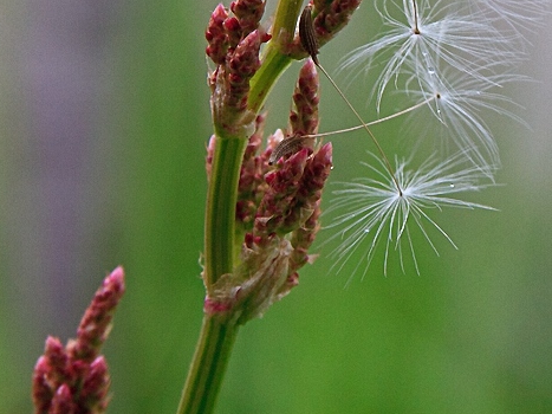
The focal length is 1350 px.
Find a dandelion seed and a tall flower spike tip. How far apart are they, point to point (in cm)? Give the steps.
Dandelion seed: at (426, 43), depth ≈ 10.7 cm
Tall flower spike tip: at (75, 398), depth ≈ 8.7 cm
Gap in the image plane ≈ 3.4 cm
Depth gap = 10.7 − 8.7 = 2.0 cm
Total distance = √(gap in the image plane² + depth gap²) = √(3.4² + 2.0²) = 3.9 cm
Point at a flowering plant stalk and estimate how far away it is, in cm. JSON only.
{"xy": [300, 157], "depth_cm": 8.0}
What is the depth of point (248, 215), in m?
0.082
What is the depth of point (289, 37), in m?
0.080
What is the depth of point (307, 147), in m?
0.082
